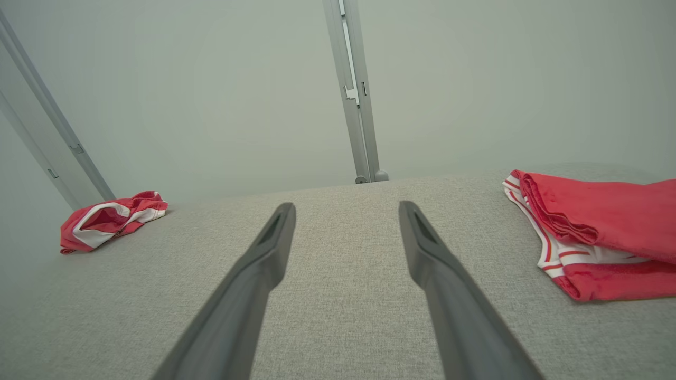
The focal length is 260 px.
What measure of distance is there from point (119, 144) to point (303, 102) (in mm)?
629

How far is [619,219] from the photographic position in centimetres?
22.5

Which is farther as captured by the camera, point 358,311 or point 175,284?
point 175,284

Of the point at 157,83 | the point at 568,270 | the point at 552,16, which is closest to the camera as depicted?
the point at 568,270

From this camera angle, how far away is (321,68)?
0.60m

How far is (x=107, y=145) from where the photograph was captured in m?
0.82

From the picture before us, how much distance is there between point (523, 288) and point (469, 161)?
482mm

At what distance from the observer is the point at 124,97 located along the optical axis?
2.364 feet

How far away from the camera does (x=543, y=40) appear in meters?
0.50

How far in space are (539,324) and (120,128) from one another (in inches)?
41.21

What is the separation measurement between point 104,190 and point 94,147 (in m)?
0.16

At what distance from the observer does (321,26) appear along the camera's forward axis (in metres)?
0.56

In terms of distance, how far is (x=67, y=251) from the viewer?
0.48 m

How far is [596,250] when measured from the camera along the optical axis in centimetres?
21.7

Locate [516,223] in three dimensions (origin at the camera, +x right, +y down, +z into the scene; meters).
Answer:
(0.209, 0.039, 0.298)

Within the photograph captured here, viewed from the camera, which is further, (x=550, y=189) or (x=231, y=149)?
(x=231, y=149)

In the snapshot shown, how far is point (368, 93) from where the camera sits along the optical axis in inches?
24.23

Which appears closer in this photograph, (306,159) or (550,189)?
(550,189)

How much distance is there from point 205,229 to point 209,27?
0.48m

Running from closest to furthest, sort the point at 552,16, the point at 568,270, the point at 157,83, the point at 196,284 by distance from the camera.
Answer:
the point at 568,270 < the point at 196,284 < the point at 552,16 < the point at 157,83

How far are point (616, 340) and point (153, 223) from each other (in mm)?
648

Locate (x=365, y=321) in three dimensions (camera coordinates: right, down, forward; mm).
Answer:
(26, 116, 227)

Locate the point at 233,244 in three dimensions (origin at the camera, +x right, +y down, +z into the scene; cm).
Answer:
(-14.7, 7.8, 37.0)
